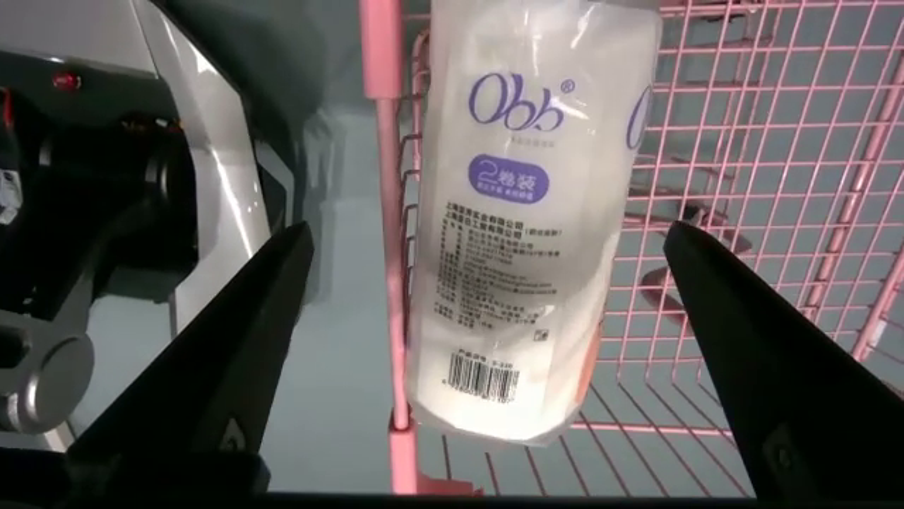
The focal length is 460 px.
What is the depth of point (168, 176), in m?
0.70
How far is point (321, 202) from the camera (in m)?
0.91
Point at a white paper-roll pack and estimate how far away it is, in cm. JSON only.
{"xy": [523, 212], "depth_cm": 14.0}
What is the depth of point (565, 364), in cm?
16.7
